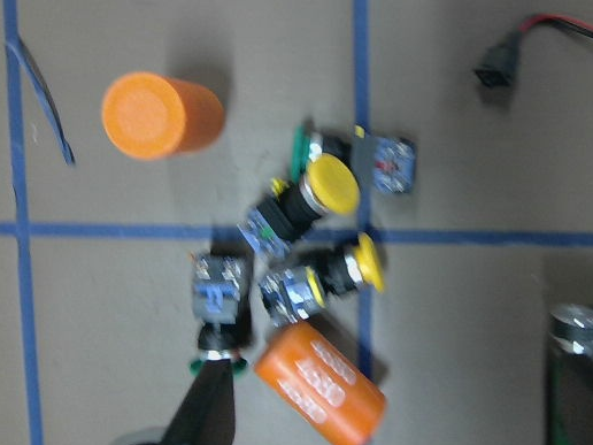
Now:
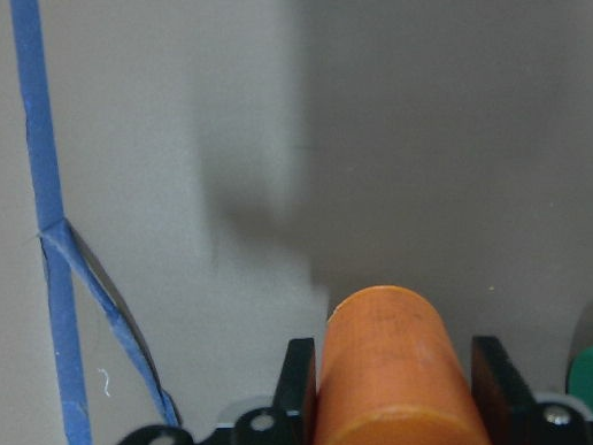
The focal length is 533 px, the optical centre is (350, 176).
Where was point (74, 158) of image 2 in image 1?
[25, 1]
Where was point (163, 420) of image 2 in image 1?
[64, 157]
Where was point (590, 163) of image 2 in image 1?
[311, 21]
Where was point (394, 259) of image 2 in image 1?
[197, 71]
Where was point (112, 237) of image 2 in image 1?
[42, 47]
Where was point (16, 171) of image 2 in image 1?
out of view
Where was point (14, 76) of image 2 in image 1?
out of view
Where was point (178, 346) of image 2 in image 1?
[75, 114]
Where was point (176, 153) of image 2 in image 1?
[79, 1]
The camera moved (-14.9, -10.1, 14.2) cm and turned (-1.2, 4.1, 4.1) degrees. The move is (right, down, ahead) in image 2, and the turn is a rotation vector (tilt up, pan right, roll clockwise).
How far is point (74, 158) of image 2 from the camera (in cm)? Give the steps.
Match in image 1: (25, 1)
Lens distortion: small
Without the rotation = (25, 1) rotated by (1.2, -4.1, -4.1) degrees = (-45, 6)
Disparity in y = 6 - 158 = -152 px
Pixels from centre = 6 - 176 = -170 px
Depth = (focal length × move down - pixels from centre × move ahead) / disparity = (533 × (-10.1) - (-170) × 14.2) / (-152) = (-5383.3 - (-2414)) / (-152) = -2969.3 / (-152) = 19.5 cm
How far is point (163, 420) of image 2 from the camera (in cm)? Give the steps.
Match in image 1: (64, 157)
Lens distortion: small
Without the rotation = (64, 157) rotated by (1.2, -4.1, -4.1) degrees = (12, 168)
Disparity in y = 168 - 420 = -252 px
Pixels from centre = 168 - 176 = -8 px
Depth = (focal length × move down - pixels from centre × move ahead) / disparity = (533 × (-10.1) - (-8) × 14.2) / (-252) = (-5383.3 - (-113.6)) / (-252) = -5269.7 / (-252) = 20.9 cm
